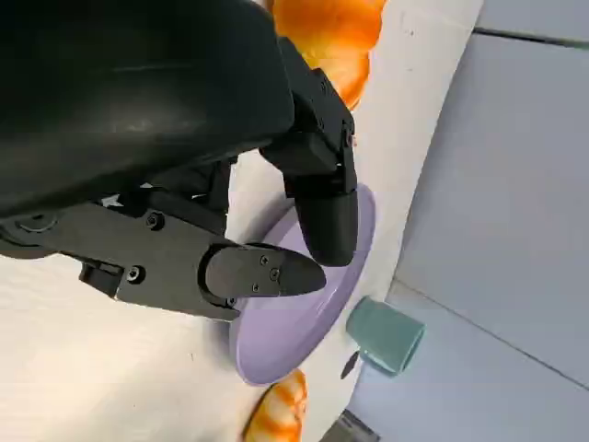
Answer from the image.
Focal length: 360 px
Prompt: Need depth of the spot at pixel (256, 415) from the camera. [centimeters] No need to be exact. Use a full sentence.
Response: Along the camera's viewing axis, the spot at pixel (256, 415) is 37 cm out.

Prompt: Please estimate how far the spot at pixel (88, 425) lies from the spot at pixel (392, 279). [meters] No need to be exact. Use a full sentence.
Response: The actual distance between the spot at pixel (88, 425) and the spot at pixel (392, 279) is close to 0.48 m.

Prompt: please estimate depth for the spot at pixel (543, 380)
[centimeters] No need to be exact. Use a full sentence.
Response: From the lens, the spot at pixel (543, 380) is about 47 cm away.

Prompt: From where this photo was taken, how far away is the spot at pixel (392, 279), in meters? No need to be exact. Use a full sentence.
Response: The range from the camera to the spot at pixel (392, 279) is 0.59 m.

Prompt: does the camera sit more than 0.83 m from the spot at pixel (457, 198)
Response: No

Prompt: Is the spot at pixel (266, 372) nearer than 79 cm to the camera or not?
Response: Yes

